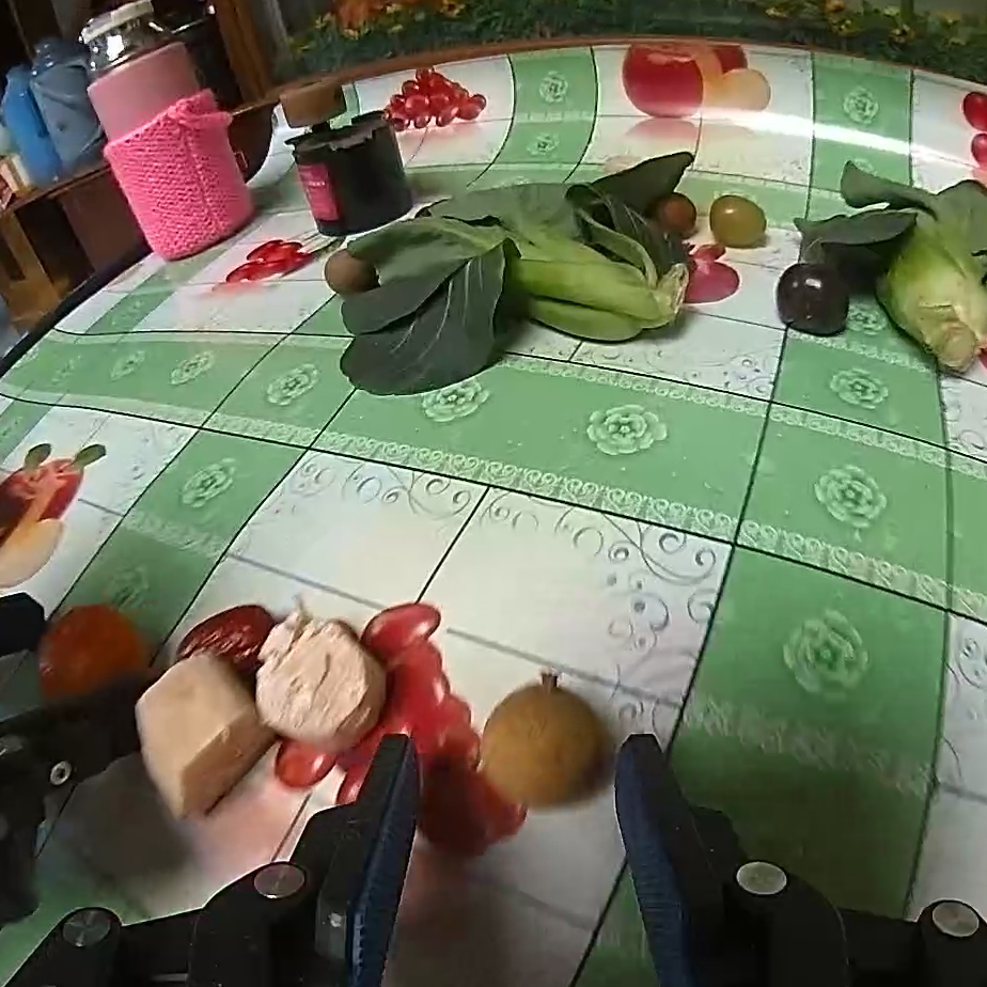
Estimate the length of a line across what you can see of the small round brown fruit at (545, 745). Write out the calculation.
Actual span ≈ 2.3 cm
Edges: (499, 792), (586, 705)
Span in pixels = sqrt((586 - 499)^2 + (792 - 705)^2) = 123 px
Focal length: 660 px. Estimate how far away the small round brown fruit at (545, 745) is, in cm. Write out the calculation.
Depth = focal length * actual span / span in pixels = 660 * 2.3 / 123 = 12.3 cm
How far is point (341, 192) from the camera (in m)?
0.301
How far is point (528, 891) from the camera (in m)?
0.119
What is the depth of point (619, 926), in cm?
11.3
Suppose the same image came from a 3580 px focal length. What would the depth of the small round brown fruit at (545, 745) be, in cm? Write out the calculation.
Depth = focal length * actual span / span in pixels = 3580 * 2.3 / 123 = 66.9 cm
